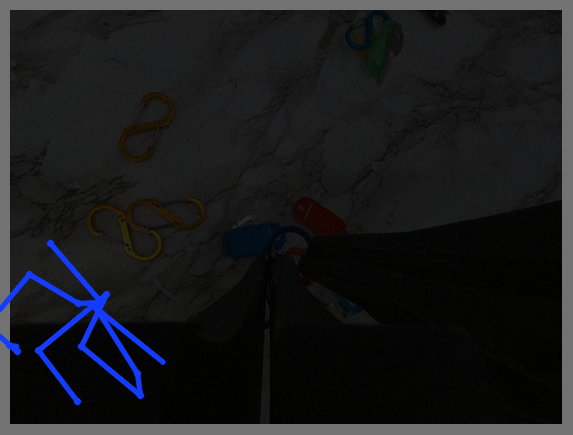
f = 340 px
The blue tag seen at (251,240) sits 24.7 centimeters from the camera.
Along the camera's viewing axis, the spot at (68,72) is 22.0 centimeters out.
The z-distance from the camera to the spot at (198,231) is 24.1 centimeters.
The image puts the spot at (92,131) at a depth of 22.3 centimeters.
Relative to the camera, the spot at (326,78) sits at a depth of 27.7 centimeters.
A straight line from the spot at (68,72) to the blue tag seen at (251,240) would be 16.5 centimeters long.
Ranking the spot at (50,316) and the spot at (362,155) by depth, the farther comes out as the spot at (362,155).
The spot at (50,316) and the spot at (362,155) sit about 25.3 centimeters from each other.
